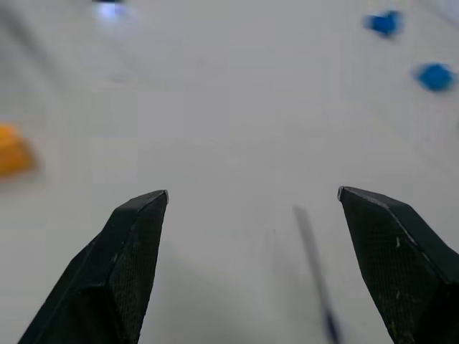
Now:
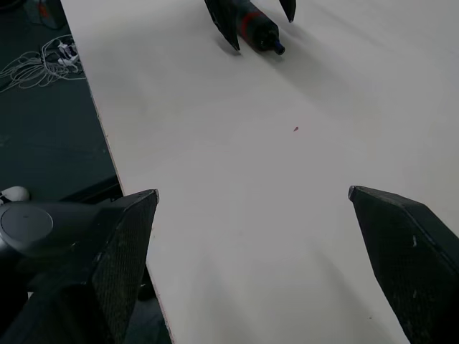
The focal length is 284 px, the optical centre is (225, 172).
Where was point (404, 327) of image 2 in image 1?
on the gripper
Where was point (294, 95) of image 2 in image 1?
[125, 48]
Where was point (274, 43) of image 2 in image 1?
out of view
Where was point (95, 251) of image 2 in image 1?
on the gripper
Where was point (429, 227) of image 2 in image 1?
on the gripper
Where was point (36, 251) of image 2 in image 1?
out of view
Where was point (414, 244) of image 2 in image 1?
on the gripper
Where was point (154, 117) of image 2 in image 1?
out of view
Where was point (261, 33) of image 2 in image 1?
out of view
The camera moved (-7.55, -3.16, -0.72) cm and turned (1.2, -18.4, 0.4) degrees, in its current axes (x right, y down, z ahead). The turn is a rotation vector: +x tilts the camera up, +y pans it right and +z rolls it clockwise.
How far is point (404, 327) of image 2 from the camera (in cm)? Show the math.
In image 1: it moves with the camera, so can't triangulate
Depth ~ 7.1 cm
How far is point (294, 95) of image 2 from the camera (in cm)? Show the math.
In image 1: (125, 48)
Lens distortion: small
With the camera's turn undone = (125, 48) rotated by (-1.2, 18.4, -0.4) degrees = (220, 62)
Shift in x = 220 - 294 = -74 px
Pixels from centre = 220 - 225 = -5 px
Depth = (focal length * move right - pixels from centre * move ahead) / shift = (284 * (-7.55) - (-5) * (-0.72)) / (-74) = (-2144.2 - 3.6) / (-74) = -2147.8 / (-74) = 29.0 cm
